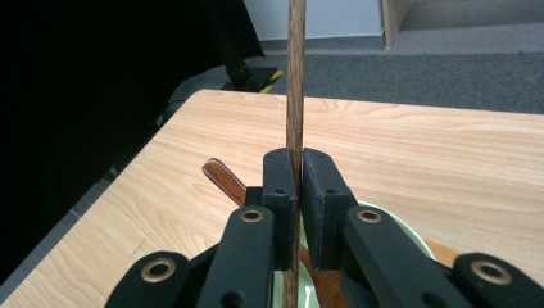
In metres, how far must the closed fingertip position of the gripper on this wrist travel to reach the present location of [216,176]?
0.113

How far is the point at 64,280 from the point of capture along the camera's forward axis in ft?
1.138

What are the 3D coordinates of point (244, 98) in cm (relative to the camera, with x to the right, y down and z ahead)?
(-4.4, -9.2, 46.2)

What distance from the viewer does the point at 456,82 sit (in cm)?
109.4

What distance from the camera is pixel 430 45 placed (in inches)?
50.37

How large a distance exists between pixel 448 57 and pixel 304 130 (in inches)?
46.02

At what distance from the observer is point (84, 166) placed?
1235mm

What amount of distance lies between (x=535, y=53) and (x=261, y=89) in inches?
45.58

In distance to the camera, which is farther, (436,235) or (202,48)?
(202,48)

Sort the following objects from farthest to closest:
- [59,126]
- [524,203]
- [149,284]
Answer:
1. [59,126]
2. [524,203]
3. [149,284]

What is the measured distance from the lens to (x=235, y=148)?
1.276ft

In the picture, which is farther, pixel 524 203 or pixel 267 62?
pixel 267 62

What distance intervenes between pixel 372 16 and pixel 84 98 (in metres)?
1.342

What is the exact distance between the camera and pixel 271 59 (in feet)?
5.566

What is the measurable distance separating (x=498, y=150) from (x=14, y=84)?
52.73 inches

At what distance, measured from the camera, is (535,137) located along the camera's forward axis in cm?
25.0

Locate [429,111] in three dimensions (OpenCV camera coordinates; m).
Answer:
(0.178, -0.048, 0.312)

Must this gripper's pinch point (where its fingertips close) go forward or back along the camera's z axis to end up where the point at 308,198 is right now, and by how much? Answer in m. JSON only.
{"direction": "back", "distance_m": 0.024}

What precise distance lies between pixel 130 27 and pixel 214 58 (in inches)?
18.62

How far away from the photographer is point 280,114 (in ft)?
1.311

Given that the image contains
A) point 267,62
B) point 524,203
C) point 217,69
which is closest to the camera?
point 524,203

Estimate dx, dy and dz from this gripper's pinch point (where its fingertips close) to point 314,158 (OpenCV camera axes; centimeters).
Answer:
(0.6, -0.5, -1.5)

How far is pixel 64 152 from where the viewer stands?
1156 mm

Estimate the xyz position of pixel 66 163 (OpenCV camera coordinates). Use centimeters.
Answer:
(-86.9, 4.1, 117.2)

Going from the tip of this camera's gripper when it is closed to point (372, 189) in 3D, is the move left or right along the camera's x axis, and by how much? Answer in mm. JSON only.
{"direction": "right", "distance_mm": 92}

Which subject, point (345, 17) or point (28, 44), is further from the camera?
point (345, 17)

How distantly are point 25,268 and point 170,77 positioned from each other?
1.144 m
